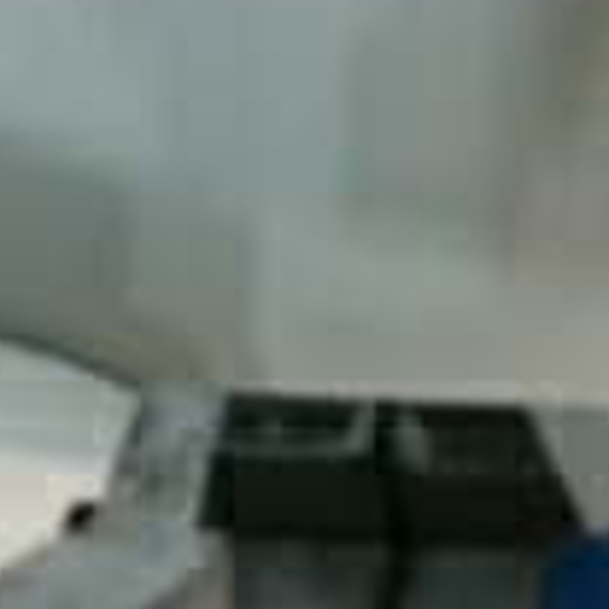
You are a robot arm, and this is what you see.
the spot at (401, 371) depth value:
8.2 cm.
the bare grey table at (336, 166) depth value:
7.6 cm.
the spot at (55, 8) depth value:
7.5 cm.
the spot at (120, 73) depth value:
7.6 cm.
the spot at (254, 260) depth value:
8.1 cm.
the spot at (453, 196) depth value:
7.5 cm.
